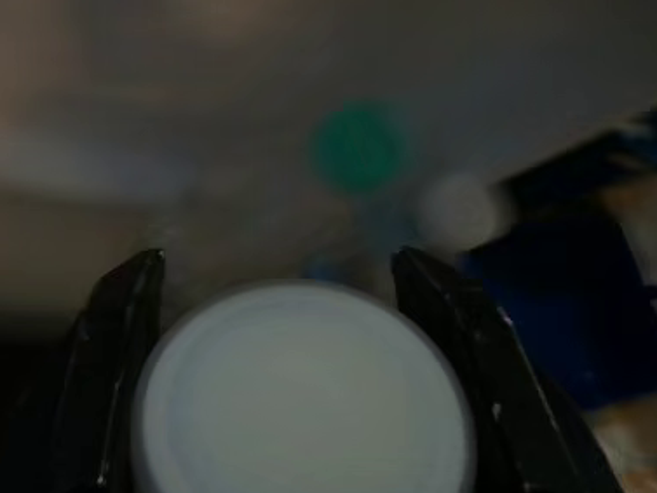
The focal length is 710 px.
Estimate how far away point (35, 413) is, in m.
0.073
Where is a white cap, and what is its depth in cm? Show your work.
Pixel: (304, 429)
Endpoints: (135, 447), (471, 447)
Span in the image = 471 - 135 = 336 px
Physical span ≈ 3.3 cm
Depth = focal length × physical span / span in the image = 710 × 3.3 / 336 = 7.0 cm
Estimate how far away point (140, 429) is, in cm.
7.0
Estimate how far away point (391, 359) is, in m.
0.076
